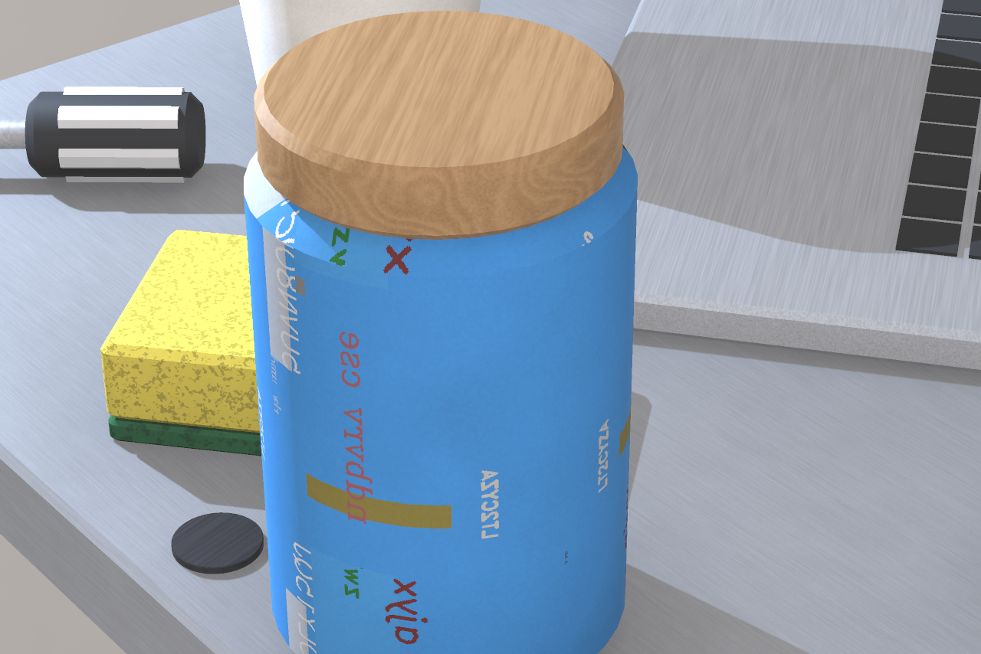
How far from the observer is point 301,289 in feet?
1.495

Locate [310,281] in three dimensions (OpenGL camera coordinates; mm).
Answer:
(-34, 8, -453)

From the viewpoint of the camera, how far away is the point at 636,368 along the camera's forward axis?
61.5 cm

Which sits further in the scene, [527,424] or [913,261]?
[913,261]

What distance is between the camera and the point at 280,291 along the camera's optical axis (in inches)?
18.17

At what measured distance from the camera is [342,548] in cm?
48.3

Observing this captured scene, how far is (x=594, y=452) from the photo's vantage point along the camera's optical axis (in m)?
0.481

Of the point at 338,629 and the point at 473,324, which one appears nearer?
the point at 473,324

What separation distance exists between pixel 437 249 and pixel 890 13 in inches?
14.13

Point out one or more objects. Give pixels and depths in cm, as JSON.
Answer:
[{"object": "coin", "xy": [217, 543], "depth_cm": 55.1}]

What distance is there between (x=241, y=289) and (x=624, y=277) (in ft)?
0.500

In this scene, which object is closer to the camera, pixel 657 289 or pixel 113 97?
pixel 657 289

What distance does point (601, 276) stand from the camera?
1.511 feet

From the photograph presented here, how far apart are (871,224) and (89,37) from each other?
19.19 inches

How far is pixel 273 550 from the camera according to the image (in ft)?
1.663

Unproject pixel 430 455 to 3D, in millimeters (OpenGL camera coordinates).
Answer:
(-11, -24, -464)

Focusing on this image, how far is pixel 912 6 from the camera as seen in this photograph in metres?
0.770

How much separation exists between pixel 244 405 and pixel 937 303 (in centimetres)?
17.8
